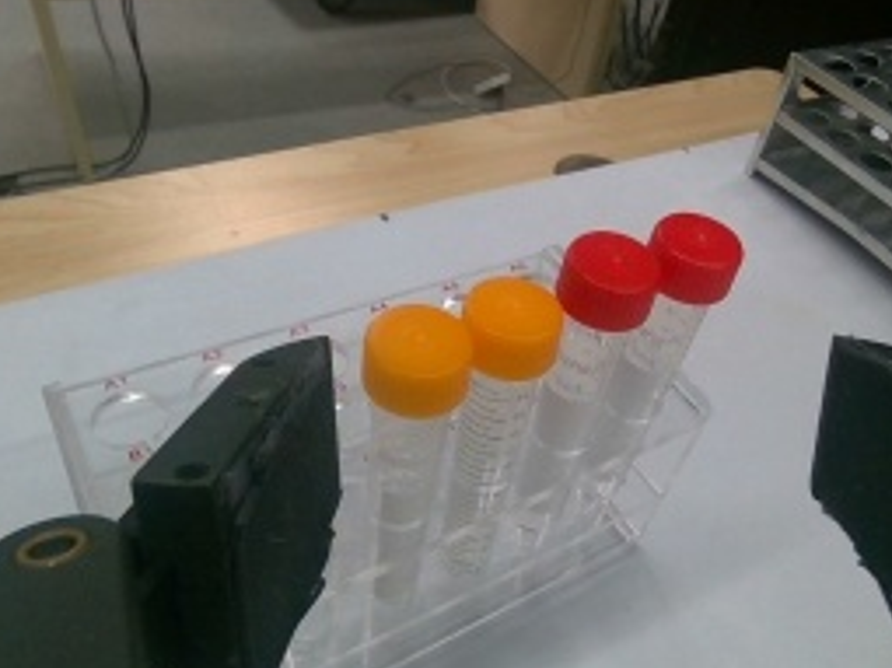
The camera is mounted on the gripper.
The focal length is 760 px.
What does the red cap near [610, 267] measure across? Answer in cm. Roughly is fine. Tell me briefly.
About 2 cm across.
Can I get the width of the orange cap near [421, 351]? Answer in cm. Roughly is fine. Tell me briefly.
The orange cap near [421, 351]: about 2 cm.
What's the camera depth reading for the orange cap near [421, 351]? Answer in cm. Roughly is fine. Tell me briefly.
Roughly 14 cm from the viewpoint.
